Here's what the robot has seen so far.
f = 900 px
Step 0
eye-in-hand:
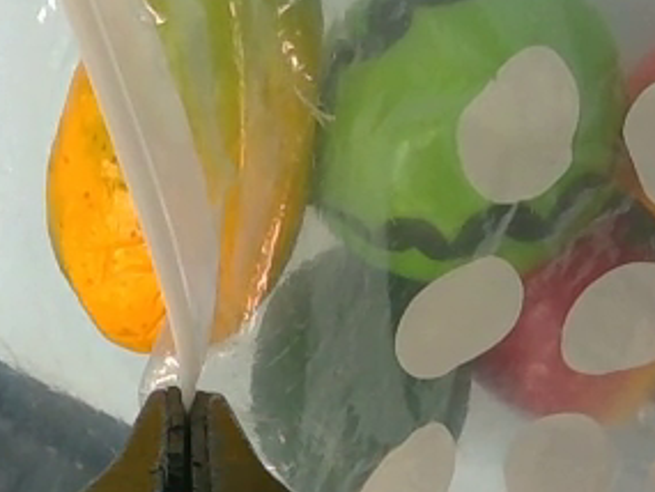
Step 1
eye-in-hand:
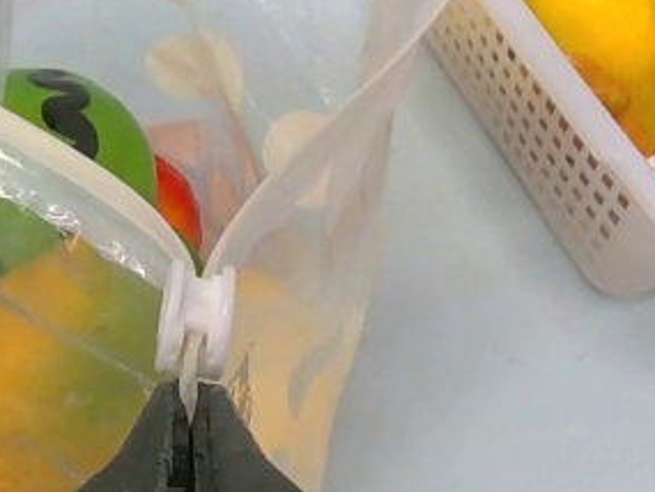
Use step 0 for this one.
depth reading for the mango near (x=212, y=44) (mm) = 146
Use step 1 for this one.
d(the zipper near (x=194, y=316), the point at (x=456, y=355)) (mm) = 298
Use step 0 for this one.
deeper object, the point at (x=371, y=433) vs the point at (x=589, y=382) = point at (x=589, y=382)
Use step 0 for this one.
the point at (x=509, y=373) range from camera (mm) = 187
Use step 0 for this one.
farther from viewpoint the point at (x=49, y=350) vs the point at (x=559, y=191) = point at (x=49, y=350)
